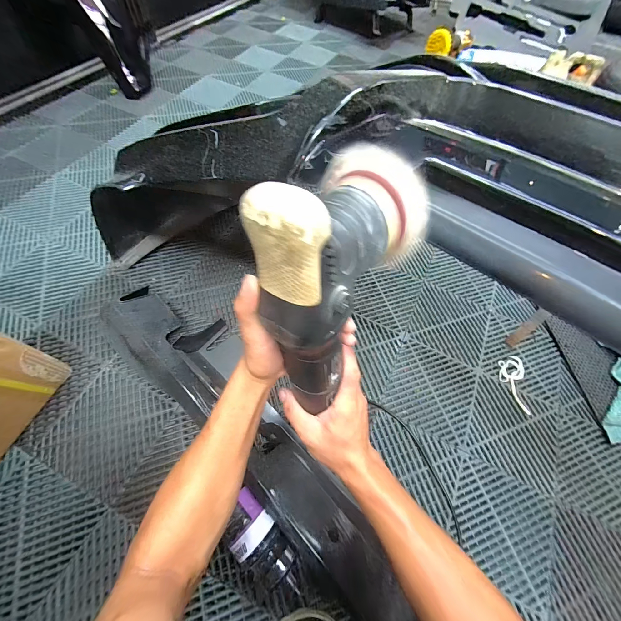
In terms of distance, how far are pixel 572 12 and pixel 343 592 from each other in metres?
2.411

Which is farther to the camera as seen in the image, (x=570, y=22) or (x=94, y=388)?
(x=570, y=22)

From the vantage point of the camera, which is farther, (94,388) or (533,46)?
(533,46)

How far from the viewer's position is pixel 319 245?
0.166 m

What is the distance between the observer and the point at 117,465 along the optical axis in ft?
1.816

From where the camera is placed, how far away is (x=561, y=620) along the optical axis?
49.1 centimetres

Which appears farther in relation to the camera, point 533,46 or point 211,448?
point 533,46

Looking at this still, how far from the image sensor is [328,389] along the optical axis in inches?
11.53

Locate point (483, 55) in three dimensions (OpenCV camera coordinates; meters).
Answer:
(0.770, -1.139, 1.229)

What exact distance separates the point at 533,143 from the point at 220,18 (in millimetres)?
1925

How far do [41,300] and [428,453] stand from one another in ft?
3.273

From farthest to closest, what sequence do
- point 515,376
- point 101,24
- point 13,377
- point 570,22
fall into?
point 570,22
point 101,24
point 515,376
point 13,377

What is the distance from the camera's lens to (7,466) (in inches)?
21.16

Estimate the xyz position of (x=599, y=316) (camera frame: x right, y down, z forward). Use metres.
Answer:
(0.220, 0.005, 0.209)

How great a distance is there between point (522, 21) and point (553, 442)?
6.474 ft

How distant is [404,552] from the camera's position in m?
0.288

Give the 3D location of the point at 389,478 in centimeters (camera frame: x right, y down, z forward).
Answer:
(9.4, 19.9, 32.7)

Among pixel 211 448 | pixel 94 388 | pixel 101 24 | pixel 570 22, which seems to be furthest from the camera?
pixel 570 22

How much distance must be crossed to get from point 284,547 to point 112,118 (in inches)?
57.33

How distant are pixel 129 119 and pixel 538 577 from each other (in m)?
1.735

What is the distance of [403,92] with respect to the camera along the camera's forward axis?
0.343m

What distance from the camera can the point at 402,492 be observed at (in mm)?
322

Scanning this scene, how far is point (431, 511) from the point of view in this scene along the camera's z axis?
1.810ft
